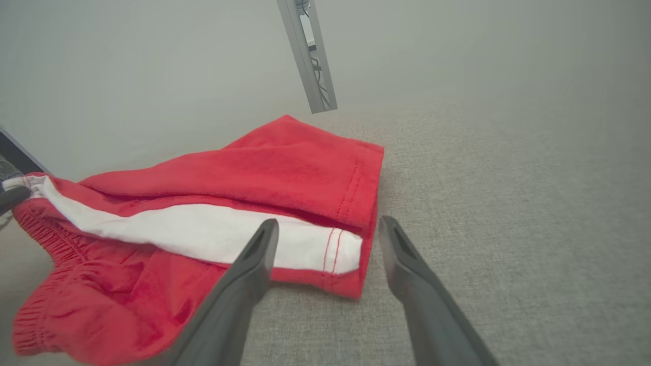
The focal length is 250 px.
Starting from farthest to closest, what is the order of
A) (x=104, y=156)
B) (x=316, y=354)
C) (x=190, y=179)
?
(x=104, y=156) → (x=190, y=179) → (x=316, y=354)

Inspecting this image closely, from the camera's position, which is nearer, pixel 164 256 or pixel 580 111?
pixel 164 256

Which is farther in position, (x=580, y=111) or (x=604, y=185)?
(x=580, y=111)

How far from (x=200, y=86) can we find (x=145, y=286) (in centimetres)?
60.1

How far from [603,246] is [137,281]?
0.821ft

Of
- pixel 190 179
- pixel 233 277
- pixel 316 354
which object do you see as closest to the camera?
pixel 233 277

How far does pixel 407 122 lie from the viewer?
25.3cm

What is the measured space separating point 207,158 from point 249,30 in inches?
19.29

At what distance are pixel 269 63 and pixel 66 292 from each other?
0.563 metres

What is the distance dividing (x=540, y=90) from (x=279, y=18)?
0.498 metres

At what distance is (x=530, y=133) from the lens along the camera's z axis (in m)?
0.183

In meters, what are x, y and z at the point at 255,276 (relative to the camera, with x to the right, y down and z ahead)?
(-0.022, 0.031, 0.081)

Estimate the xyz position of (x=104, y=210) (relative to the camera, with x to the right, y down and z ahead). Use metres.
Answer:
(-0.158, 0.021, 0.175)

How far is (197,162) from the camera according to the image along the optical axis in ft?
0.579

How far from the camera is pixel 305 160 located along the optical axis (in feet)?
0.534

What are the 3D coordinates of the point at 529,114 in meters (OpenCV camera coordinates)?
(0.170, -0.056, 0.203)

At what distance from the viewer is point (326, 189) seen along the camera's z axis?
0.152 m

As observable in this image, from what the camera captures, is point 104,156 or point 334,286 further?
point 104,156

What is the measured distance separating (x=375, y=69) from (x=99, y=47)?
25.66 inches

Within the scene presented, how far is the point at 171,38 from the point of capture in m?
0.556

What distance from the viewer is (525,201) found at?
0.453 ft

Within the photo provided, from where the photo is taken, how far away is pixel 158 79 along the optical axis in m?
0.612

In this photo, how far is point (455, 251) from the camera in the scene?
5.05 inches
